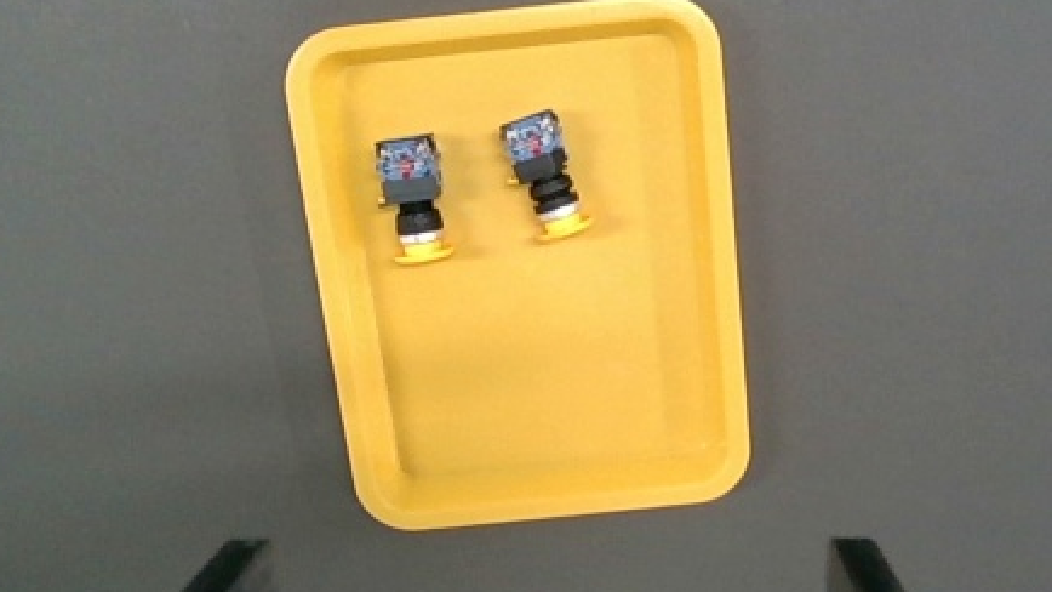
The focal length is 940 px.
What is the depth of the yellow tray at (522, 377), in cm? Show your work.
Real span ≈ 33.6 cm
Opposite edges: (498, 13), (548, 515)
Apparent span = sqrt((548 - 498)^2 + (515 - 13)^2) = 504 px
Depth = focal length * real span / apparent span = 940 * 33.6 / 504 = 62.7 cm
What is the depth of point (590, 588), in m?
0.680
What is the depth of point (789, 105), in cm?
60.3
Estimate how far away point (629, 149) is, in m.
0.609
